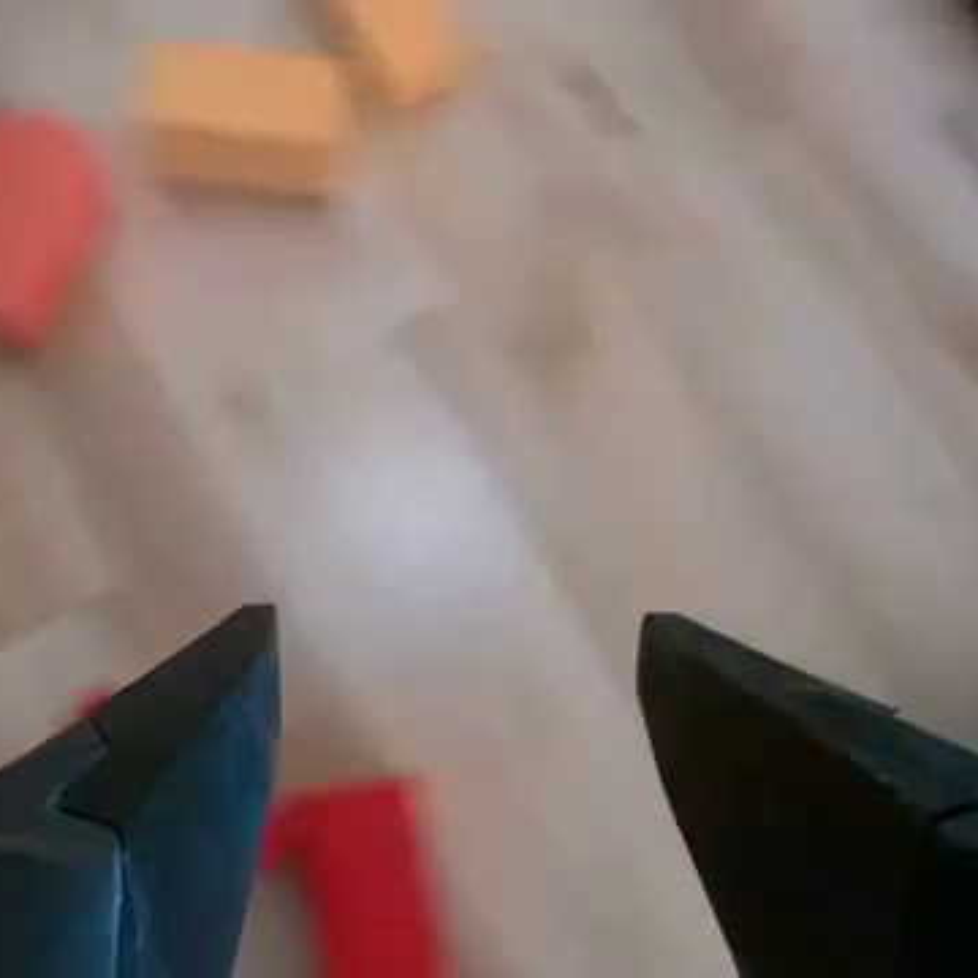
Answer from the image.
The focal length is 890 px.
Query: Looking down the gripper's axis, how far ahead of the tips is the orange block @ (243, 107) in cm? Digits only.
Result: 18.2
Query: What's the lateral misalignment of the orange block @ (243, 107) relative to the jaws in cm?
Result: left 5.3
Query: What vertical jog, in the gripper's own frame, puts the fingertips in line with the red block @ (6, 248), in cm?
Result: up 3.5
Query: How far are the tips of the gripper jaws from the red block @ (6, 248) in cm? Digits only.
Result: 19.3
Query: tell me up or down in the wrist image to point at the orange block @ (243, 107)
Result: up
